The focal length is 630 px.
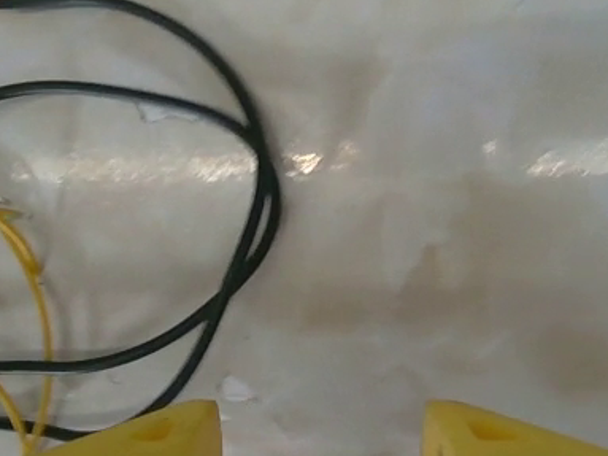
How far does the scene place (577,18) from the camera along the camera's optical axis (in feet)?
0.435

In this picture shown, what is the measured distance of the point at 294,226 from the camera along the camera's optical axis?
0.149 m

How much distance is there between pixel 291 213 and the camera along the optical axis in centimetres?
14.9

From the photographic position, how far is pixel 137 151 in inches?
6.06

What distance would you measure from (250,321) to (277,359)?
0.037 ft

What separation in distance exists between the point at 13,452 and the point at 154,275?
0.064m

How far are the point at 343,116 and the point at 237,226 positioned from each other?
1.44 inches

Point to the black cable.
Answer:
[262,205]

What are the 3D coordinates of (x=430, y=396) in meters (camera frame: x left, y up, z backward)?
(-0.030, -0.040, -0.149)

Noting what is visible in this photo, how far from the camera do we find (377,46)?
141 millimetres

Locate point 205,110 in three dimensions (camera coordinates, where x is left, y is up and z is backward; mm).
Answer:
(23, 28, -148)

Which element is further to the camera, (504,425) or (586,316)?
(586,316)

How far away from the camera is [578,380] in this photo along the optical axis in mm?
142

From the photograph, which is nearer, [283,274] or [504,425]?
[504,425]

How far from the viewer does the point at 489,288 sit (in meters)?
0.143

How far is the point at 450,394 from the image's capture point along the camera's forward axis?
0.486 ft

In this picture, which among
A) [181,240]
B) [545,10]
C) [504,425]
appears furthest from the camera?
[181,240]

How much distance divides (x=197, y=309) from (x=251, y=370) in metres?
0.020
